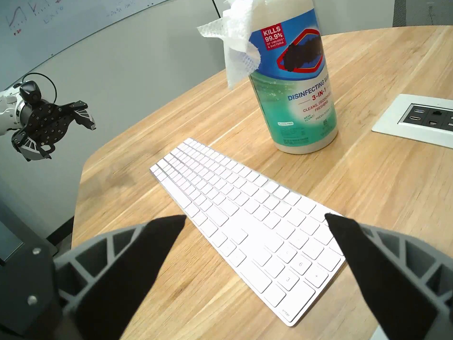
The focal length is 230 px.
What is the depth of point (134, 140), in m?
0.68
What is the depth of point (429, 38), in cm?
54.0
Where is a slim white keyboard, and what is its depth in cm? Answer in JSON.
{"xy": [269, 230], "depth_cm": 25.7}
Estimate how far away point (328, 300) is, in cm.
18.6
